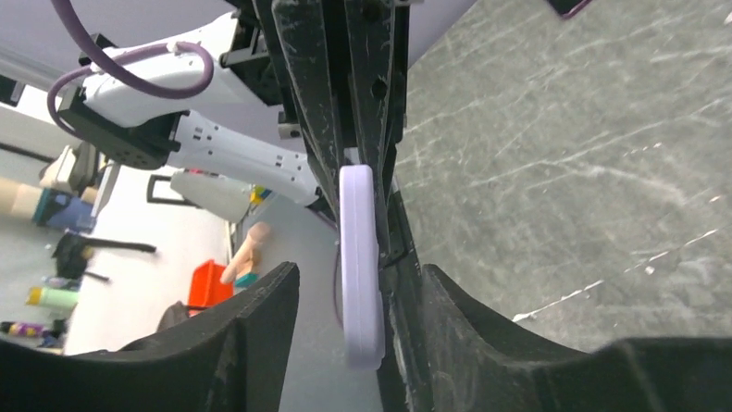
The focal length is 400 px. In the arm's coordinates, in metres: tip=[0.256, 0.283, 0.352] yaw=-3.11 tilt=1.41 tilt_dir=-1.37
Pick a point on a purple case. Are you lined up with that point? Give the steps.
Purple case: at (362, 301)
Spot straight below the gripper: (642, 358)
Gap right in the image ≈ 0.008 m (as if seen from straight overhead; perspective puts the point's pixel left of the landing spot)
Gap up in the image ≈ -0.013 m (as if seen from straight overhead; perspective puts the point's pixel above the landing spot)
Image right, in the arm's axes = (cos(yaw), sin(yaw)) = (cos(-3.11), sin(-3.11)) = (-1.000, -0.032)
Image up, in the arm's axes = (-sin(yaw), cos(yaw)) = (0.032, -1.000)
Move = gap right × image right + gap up × image up = 0.008 × (-1.000, -0.032) + (-0.013) × (0.032, -1.000) = (-0.008, 0.013) m
Goal = tip + move = (0.256, 0.283) + (-0.008, 0.013) = (0.248, 0.296) m
Length of the move = √((-0.008)² + 0.013²) = 0.015 m
Lined up (within 0.02 m)? 0.015 < 0.02, so yes
